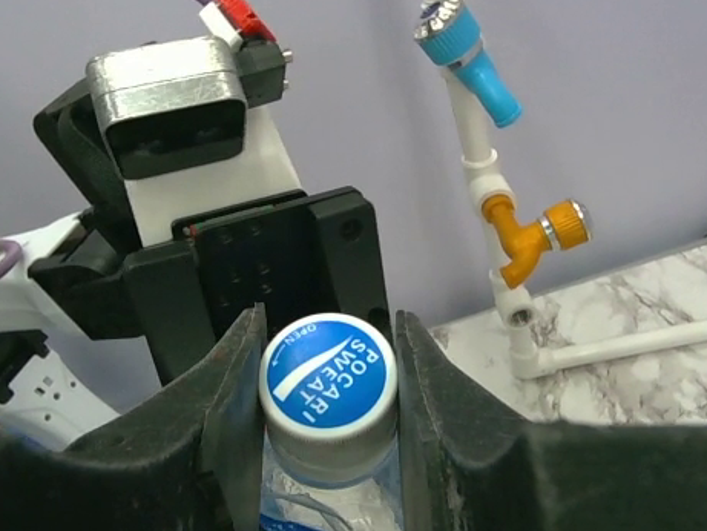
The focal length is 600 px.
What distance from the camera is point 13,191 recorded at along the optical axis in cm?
69.0

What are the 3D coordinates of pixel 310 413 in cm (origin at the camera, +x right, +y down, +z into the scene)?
(-0.8, 2.8, 11.4)

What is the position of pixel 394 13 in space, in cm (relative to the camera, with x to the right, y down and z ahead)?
(4.4, -26.7, 62.4)

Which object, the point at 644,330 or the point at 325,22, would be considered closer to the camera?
the point at 325,22

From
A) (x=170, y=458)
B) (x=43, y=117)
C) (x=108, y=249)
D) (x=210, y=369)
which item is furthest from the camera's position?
(x=108, y=249)

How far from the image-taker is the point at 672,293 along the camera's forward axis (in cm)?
77.8

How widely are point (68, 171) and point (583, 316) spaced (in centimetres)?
68.6

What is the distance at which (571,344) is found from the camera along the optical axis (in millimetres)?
767

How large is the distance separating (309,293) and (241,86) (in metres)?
0.076

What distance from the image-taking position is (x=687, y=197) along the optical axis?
82.0 cm

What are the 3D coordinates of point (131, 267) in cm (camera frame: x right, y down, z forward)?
(-6.8, 0.1, 18.4)

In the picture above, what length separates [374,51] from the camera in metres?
0.645

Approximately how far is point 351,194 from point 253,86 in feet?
0.163

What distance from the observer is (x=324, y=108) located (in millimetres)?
676

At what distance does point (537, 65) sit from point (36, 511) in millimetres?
720

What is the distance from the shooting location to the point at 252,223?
0.201m

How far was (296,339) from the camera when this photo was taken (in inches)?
4.90

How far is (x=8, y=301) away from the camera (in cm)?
38.3

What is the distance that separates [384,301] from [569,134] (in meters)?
0.612

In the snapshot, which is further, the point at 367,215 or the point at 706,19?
the point at 706,19

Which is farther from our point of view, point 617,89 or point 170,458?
point 617,89

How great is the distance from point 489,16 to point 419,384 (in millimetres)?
627

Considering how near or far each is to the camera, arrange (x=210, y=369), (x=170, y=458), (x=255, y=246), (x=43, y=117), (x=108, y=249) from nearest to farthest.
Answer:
(x=170, y=458), (x=210, y=369), (x=255, y=246), (x=43, y=117), (x=108, y=249)
